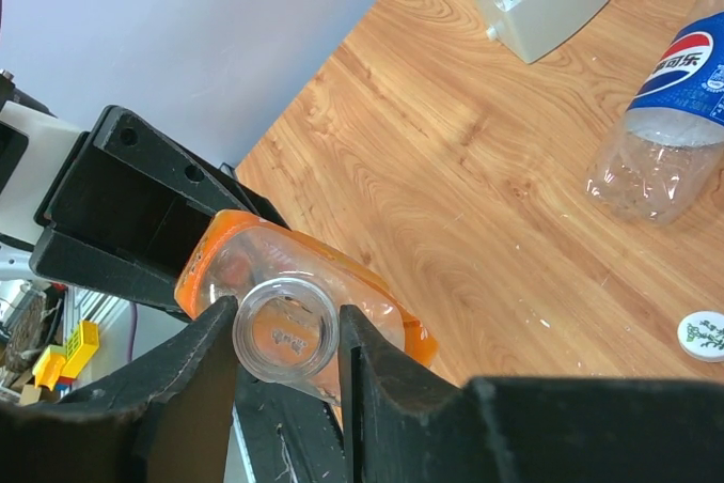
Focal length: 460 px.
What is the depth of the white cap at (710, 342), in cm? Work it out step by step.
Actual size ≈ 3.1 cm
Opposite edges: (710, 311), (710, 361)
Size in the image = 361 - 311 = 50 px
Depth = focal length · actual size / size in the image = 460 · 3.1 / 50 = 28.5 cm
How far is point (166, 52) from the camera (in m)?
0.649
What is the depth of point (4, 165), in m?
0.193
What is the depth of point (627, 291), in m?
0.324
